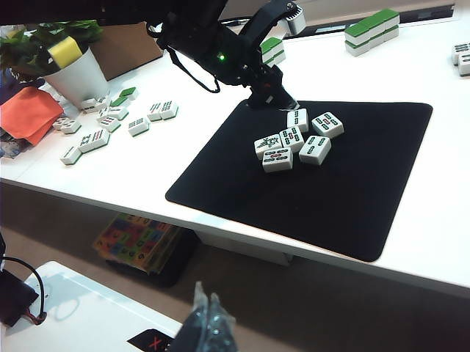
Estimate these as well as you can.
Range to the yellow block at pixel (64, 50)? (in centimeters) approximately 89.6 centimeters
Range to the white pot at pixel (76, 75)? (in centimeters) approximately 93.3 centimeters
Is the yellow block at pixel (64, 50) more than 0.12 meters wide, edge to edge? no
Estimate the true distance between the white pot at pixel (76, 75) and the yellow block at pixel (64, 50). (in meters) approximately 0.070 meters
